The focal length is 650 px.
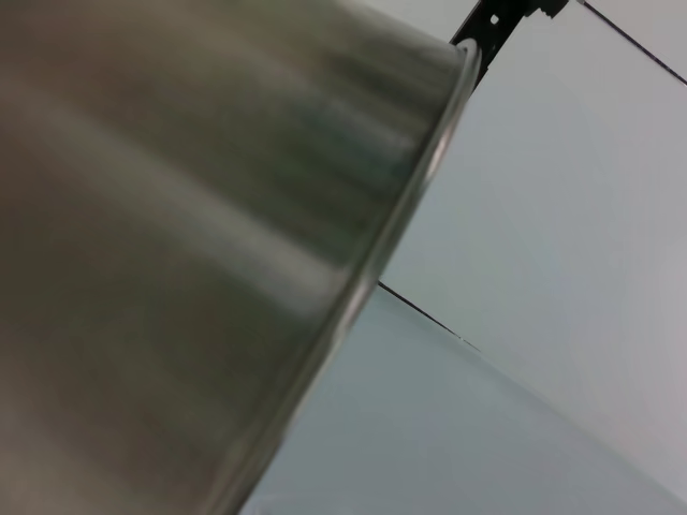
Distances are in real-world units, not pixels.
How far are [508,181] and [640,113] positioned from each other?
6.26 inches

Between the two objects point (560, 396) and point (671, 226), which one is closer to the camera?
point (671, 226)

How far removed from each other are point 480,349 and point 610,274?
201 millimetres

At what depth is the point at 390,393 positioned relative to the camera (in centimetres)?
75.8

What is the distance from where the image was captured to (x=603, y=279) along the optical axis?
0.82m

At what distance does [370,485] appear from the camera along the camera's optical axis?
2.113ft

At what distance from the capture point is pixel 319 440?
0.65m

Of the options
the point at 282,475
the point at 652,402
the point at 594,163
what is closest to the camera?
the point at 282,475

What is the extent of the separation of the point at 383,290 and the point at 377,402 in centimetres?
20.7

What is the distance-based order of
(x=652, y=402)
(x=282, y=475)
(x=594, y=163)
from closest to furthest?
(x=282, y=475), (x=594, y=163), (x=652, y=402)

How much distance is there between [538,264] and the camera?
2.723 feet

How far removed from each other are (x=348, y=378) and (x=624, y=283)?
14.43 inches

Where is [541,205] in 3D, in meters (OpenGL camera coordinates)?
(0.232, 0.065, -0.793)

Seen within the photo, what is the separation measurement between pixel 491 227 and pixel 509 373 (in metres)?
0.22

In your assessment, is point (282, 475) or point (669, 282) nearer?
point (282, 475)

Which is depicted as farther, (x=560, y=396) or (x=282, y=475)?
(x=560, y=396)

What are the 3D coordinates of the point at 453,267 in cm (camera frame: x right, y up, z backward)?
(13.6, -1.1, -86.1)

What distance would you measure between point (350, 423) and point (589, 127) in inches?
16.67

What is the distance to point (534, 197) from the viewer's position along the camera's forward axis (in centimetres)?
79.0

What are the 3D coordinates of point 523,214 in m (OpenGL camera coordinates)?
(0.213, 0.056, -0.803)

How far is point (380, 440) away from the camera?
696 millimetres

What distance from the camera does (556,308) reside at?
2.797 feet

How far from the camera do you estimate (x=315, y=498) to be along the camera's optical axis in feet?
1.96
